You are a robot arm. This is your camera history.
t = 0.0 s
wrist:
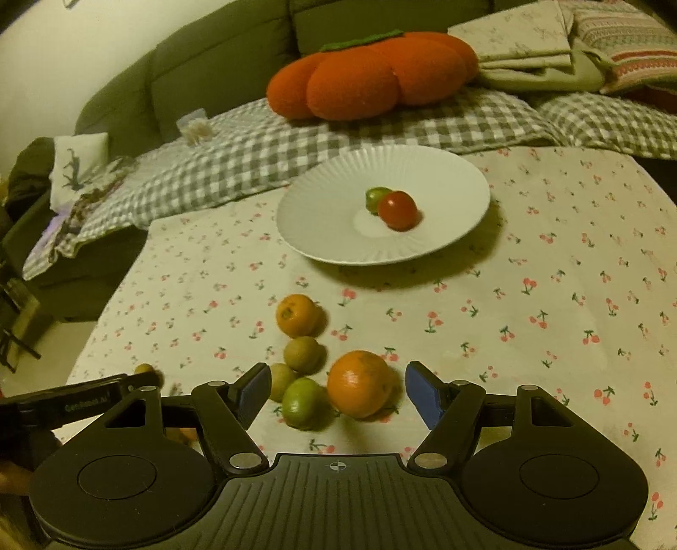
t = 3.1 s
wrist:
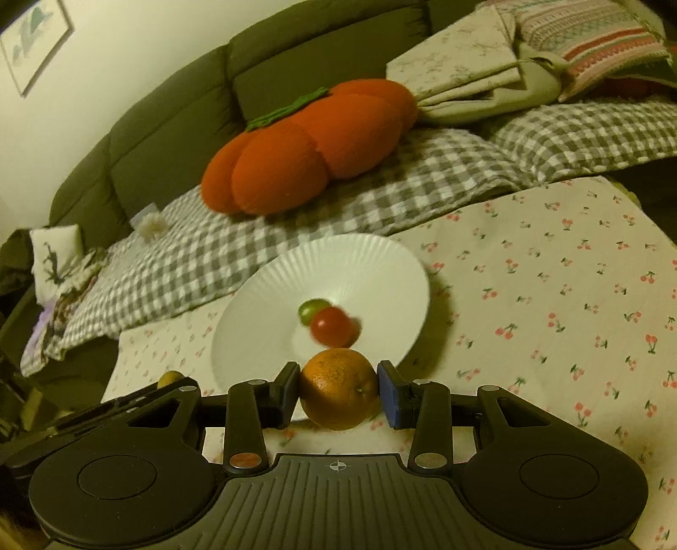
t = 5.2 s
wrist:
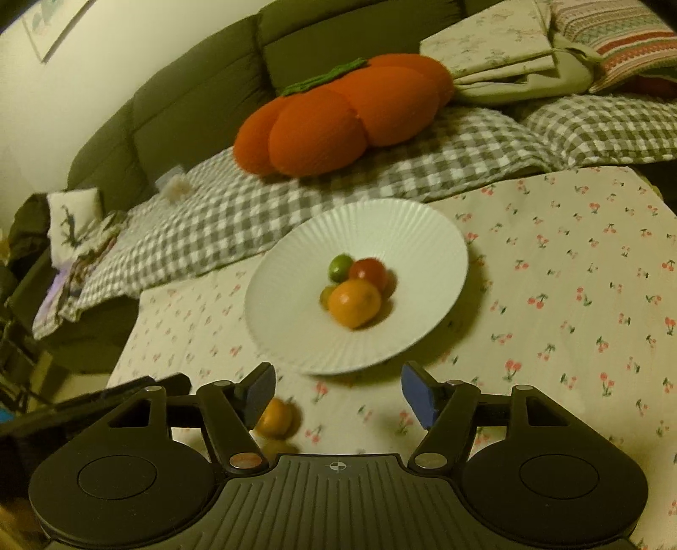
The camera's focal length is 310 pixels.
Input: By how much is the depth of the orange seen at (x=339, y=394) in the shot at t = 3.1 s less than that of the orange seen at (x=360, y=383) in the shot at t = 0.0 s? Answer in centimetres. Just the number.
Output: 6.2
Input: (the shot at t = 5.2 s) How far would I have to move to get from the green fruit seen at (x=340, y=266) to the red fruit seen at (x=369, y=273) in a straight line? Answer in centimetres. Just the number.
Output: 3.9
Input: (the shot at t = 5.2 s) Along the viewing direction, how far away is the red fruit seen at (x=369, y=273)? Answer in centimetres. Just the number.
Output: 27.9
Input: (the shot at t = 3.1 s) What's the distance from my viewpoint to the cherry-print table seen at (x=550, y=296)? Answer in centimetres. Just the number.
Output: 22.6
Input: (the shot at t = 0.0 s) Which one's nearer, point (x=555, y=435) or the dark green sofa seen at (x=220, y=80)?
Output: point (x=555, y=435)
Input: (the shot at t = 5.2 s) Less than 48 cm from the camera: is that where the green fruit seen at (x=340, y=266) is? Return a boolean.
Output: true
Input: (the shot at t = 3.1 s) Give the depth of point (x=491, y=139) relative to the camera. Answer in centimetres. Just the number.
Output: 45.1
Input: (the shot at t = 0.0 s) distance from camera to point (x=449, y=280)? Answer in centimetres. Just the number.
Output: 24.9
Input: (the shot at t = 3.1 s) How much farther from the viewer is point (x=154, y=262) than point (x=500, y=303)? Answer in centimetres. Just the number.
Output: 24.5
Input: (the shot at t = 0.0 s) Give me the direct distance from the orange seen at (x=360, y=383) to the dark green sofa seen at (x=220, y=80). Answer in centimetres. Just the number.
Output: 102.6
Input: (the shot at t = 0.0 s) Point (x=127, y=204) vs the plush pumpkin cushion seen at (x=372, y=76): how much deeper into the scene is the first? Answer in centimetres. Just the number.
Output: 20.7
